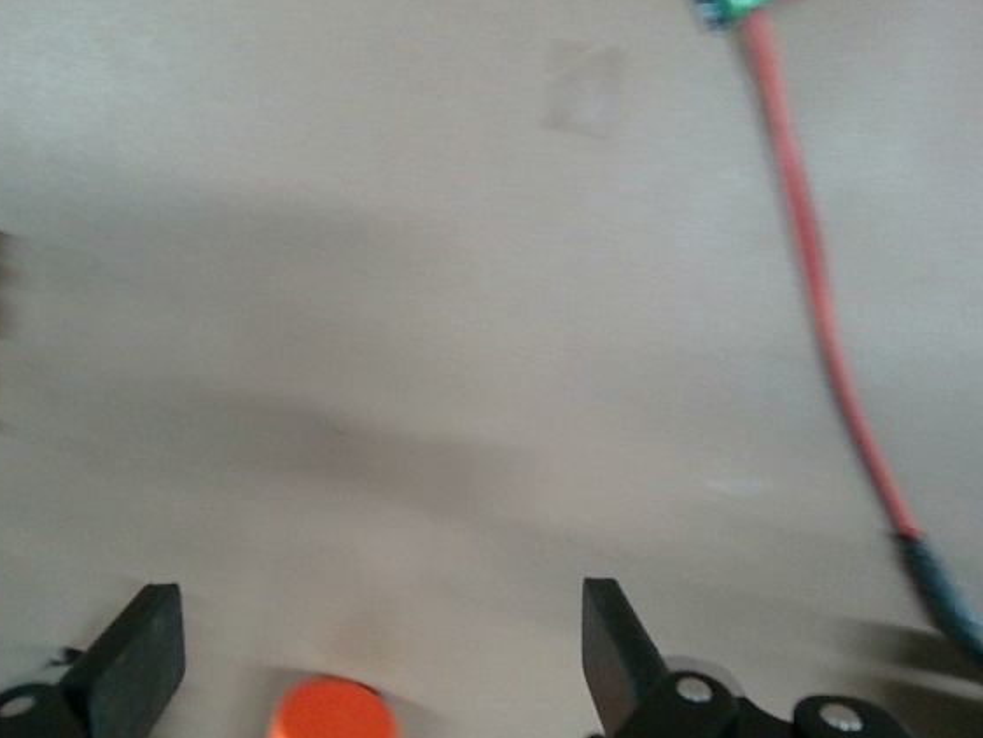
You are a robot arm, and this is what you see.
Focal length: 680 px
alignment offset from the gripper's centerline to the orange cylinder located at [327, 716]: 28 millimetres left; 86 millimetres down.
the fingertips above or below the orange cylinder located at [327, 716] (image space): Above.
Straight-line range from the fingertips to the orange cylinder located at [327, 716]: 121 millimetres.
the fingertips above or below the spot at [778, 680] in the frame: Above.
